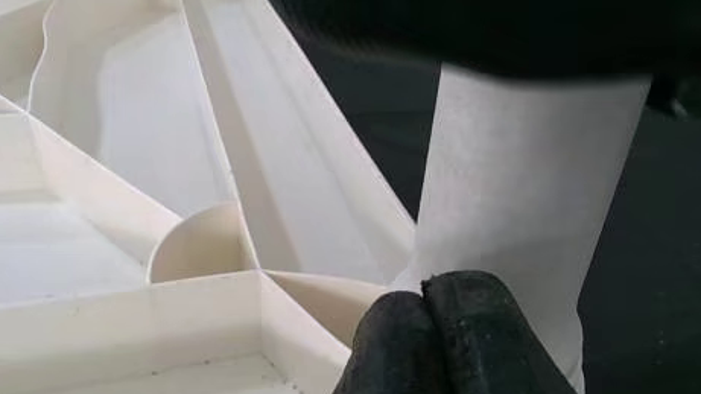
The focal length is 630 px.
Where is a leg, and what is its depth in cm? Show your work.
Pixel: (520, 212)
Endpoints: (422, 200), (597, 236)
Apparent span = sqrt((597 - 422)**2 + (236 - 200)**2) = 179 px
Real span ~ 3.2 cm
Depth = focal length * real span / apparent span = 630 * 3.2 / 179 = 11.3 cm
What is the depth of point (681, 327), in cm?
24.3
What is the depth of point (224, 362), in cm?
17.3
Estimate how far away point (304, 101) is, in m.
0.302
